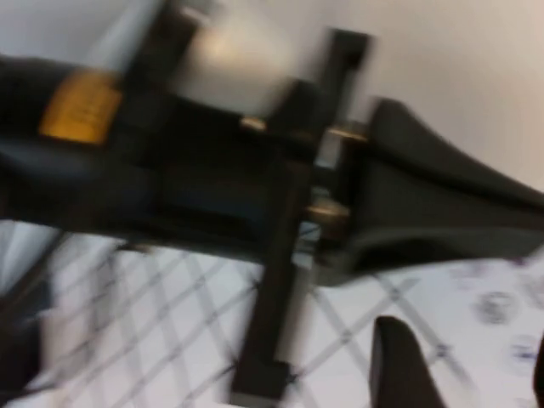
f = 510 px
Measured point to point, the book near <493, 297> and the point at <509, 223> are 14 cm apart.
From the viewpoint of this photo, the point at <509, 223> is 16 cm away.
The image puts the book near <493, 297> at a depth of 29 cm.
